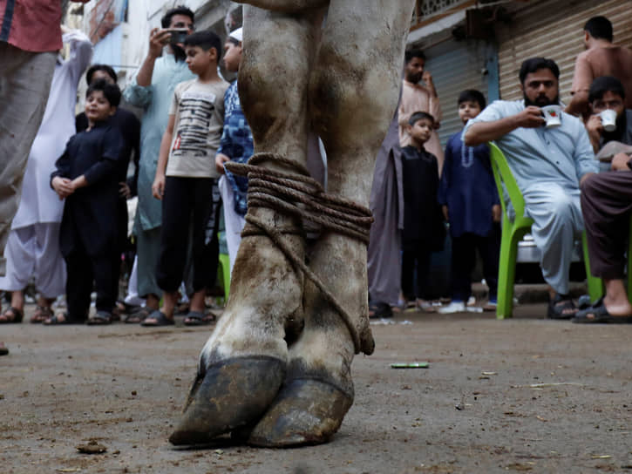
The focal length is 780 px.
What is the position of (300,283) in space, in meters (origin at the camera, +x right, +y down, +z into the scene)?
(-0.02, 0.07, 1.16)

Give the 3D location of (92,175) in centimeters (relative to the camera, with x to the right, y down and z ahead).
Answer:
(-144, -40, 504)

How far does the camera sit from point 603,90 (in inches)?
175

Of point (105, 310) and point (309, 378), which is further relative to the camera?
point (105, 310)

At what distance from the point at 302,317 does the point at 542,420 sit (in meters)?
0.39

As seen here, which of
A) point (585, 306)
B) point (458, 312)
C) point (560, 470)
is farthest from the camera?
point (458, 312)

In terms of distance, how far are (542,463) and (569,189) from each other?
3.97 metres

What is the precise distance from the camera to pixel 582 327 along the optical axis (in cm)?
359

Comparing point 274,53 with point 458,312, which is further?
point 458,312

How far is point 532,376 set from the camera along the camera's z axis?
174 centimetres

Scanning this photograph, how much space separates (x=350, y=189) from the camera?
1.26m

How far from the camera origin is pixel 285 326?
1.14 meters

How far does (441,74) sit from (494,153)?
485 centimetres

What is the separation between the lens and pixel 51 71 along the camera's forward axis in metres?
2.64

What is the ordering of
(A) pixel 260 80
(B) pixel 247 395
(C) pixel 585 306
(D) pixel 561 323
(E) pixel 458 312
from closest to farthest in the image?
(B) pixel 247 395, (A) pixel 260 80, (D) pixel 561 323, (C) pixel 585 306, (E) pixel 458 312

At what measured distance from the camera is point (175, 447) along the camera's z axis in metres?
1.00

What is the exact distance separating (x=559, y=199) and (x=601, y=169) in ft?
1.78

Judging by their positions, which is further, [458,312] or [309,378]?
[458,312]

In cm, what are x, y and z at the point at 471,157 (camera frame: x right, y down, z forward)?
(118, -61, 600)

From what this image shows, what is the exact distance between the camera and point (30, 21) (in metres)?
2.52

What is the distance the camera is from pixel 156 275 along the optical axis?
4.73m

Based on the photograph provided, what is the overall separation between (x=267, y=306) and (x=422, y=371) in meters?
0.85

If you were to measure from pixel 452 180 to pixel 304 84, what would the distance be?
16.0 feet
